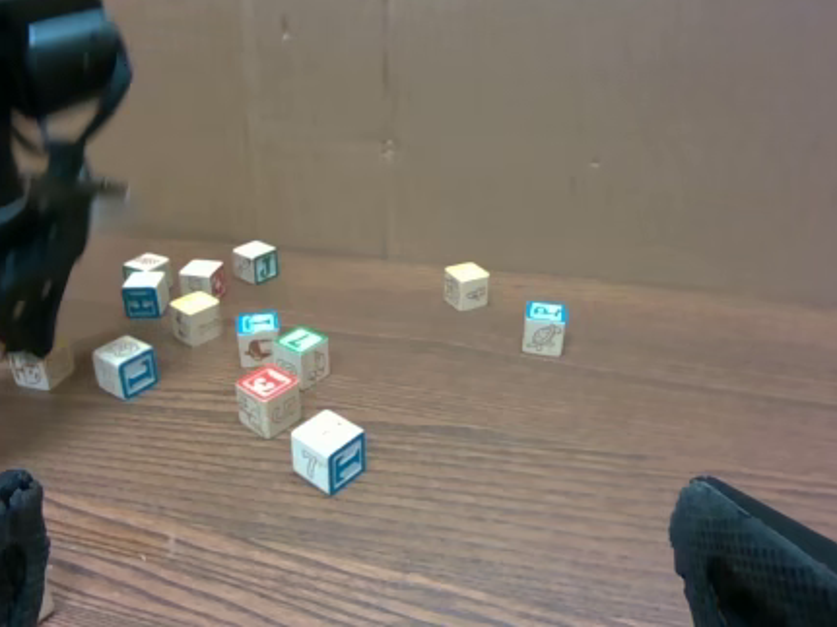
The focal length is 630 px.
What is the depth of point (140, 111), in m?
0.68
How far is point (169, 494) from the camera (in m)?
0.36
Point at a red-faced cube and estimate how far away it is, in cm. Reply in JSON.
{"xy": [267, 395], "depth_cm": 39.1}
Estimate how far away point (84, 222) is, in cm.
39.8
